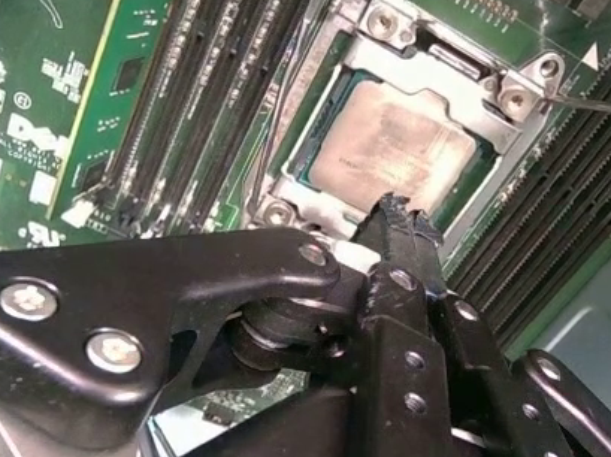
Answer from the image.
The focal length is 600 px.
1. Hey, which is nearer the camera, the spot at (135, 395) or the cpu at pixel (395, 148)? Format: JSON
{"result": "spot at (135, 395)"}
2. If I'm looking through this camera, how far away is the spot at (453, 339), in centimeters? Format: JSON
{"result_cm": 10.9}
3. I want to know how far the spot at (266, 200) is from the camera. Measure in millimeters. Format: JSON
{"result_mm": 201}
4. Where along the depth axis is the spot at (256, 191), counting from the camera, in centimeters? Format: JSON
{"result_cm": 19.7}
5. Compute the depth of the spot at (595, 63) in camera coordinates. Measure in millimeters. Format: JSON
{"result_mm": 175}
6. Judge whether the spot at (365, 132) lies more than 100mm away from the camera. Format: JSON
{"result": true}
